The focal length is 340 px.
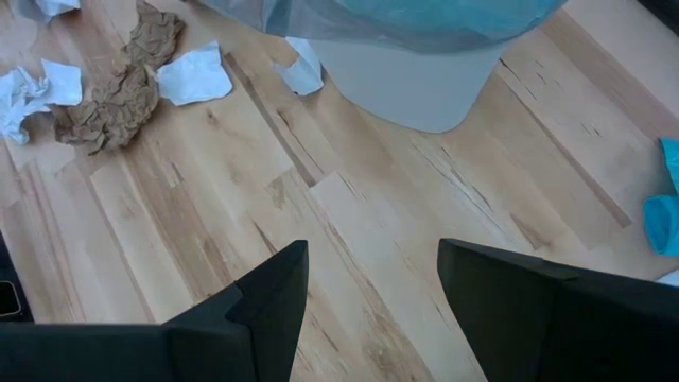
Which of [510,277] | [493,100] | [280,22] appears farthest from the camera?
[493,100]

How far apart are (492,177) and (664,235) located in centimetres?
13.8

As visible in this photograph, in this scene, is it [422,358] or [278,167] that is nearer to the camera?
[422,358]

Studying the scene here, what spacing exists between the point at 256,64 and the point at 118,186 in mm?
220

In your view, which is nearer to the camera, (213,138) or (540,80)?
(540,80)

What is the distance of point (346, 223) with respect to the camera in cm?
34.4

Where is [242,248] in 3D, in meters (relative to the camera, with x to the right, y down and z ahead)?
(-0.104, 0.059, 0.362)

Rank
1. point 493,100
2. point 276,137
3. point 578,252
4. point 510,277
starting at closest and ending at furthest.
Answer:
point 510,277, point 578,252, point 493,100, point 276,137

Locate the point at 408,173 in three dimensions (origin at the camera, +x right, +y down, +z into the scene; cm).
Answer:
(6.8, -1.9, 33.9)

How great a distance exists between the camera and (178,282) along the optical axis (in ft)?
1.215

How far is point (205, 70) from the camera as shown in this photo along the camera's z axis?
40.3cm

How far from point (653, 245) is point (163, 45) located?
547mm

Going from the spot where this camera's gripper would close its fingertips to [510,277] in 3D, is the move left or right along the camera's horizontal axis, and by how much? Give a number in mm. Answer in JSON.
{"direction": "right", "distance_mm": 25}

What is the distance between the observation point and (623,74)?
0.314m

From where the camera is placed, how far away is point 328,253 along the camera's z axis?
0.343m

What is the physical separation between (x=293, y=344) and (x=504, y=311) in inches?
2.04

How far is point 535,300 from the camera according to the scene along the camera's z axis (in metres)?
0.065

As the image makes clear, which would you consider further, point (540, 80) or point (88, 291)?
point (88, 291)

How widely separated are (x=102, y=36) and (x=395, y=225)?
0.455 meters

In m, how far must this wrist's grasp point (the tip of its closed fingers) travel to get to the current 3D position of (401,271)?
0.228

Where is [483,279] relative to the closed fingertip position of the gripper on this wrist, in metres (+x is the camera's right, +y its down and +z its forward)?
(0.023, 0.002, -0.029)

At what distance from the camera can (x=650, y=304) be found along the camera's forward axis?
47 millimetres

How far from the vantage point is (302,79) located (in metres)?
0.378

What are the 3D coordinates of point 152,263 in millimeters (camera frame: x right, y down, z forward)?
(-211, 79, 381)

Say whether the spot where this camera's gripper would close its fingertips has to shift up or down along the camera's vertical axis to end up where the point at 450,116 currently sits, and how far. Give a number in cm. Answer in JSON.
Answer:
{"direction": "up", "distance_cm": 8.7}

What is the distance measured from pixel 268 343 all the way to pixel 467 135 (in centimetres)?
30.9

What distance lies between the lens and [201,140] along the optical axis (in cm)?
39.4
